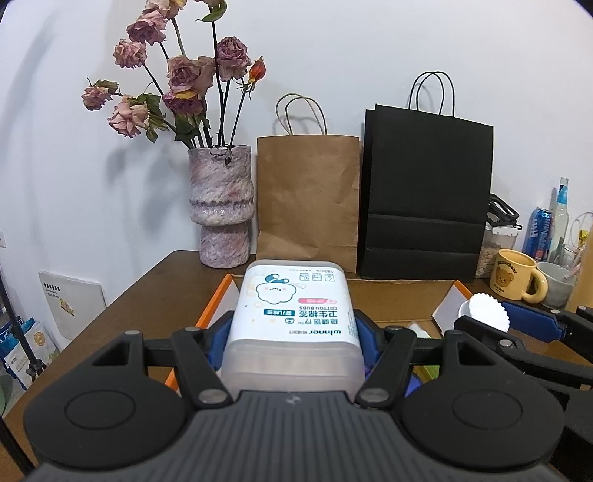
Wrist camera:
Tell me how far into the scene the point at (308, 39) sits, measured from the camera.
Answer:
0.479 meters
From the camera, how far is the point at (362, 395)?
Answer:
0.060 meters
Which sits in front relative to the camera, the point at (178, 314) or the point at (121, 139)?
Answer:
The point at (178, 314)
